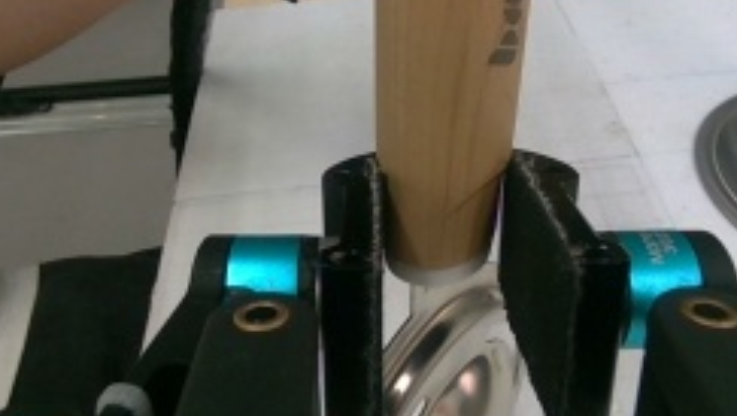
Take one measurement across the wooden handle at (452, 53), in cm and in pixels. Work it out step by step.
True span ≈ 2.0 cm
Edges: (377, 53), (523, 53)
Apparent span = 523 - 377 = 146 px
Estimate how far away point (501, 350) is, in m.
0.13
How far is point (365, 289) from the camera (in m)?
0.08
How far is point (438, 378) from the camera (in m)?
0.11
